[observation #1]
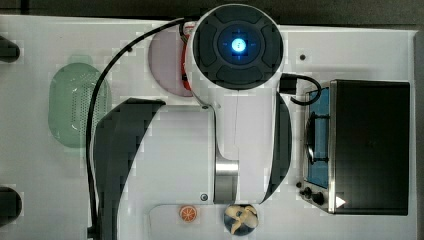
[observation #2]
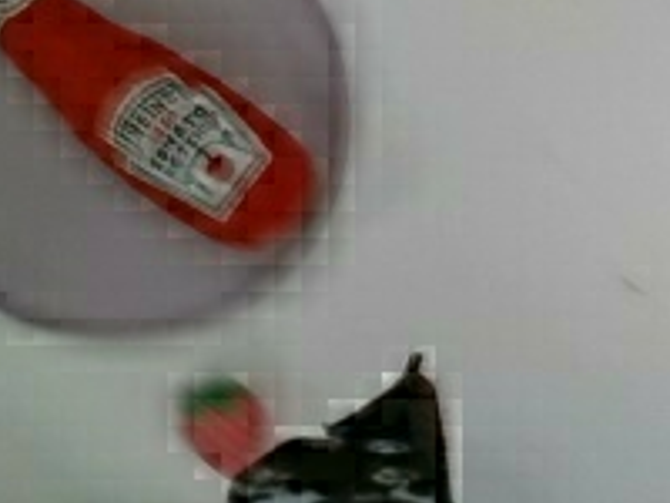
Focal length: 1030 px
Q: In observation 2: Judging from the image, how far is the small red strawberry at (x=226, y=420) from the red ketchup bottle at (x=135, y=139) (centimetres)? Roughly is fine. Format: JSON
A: {"answer_cm": 16}
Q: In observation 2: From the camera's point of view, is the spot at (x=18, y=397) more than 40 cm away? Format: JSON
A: {"answer": true}
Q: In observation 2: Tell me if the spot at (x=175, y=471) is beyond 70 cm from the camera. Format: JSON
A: {"answer": false}
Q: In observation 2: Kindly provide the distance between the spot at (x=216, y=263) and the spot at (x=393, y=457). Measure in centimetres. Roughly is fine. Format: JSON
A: {"answer_cm": 46}
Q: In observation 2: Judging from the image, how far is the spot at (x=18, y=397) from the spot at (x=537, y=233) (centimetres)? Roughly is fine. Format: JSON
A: {"answer_cm": 30}
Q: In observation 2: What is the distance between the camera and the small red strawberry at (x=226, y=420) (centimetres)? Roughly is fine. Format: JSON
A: {"answer_cm": 59}
